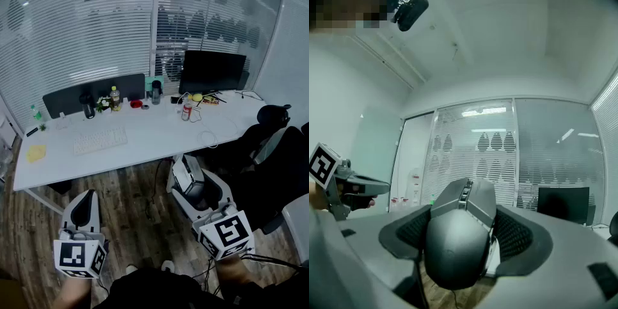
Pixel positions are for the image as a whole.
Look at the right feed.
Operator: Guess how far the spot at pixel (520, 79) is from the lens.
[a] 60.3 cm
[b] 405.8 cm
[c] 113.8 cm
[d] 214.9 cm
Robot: c
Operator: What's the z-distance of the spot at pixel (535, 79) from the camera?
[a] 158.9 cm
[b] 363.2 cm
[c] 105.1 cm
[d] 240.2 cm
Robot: c
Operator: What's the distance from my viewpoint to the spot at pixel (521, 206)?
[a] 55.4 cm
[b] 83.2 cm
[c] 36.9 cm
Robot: b
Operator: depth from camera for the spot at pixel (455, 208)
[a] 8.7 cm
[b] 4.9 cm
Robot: a
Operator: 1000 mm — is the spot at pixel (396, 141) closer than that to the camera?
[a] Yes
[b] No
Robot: b
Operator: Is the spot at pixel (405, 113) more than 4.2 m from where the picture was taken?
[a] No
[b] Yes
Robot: a
